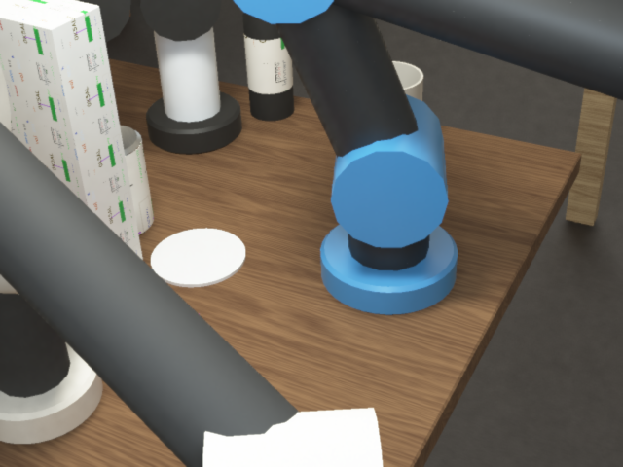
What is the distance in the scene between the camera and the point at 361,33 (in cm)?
78.3

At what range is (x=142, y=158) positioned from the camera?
99.7 cm

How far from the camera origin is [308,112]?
1.261 meters

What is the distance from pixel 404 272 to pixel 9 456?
39.3 cm

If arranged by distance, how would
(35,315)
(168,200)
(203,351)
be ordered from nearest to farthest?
(203,351)
(35,315)
(168,200)

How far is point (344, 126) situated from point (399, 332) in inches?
8.09

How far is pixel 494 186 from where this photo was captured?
1.091m

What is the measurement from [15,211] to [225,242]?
48.4cm

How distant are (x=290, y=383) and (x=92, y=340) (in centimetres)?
34.4

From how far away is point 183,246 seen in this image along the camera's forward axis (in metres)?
1.006

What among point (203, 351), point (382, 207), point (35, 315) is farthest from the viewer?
point (382, 207)

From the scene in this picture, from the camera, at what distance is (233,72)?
2.980m

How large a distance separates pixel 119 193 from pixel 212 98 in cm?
31.1

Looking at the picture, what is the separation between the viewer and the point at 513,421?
1704 mm

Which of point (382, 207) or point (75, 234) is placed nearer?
point (75, 234)

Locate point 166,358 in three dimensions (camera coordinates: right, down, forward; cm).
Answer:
(-7.8, 6.7, 50.1)

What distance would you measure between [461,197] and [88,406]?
0.496 m

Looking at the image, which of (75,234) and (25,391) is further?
(25,391)

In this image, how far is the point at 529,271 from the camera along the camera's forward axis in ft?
6.791

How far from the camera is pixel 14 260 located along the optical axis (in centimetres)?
52.9

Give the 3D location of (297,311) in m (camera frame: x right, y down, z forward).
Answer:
(-0.014, 0.077, 0.915)

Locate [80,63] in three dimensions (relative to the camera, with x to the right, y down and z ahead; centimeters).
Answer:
(-20.0, -14.7, 80.6)
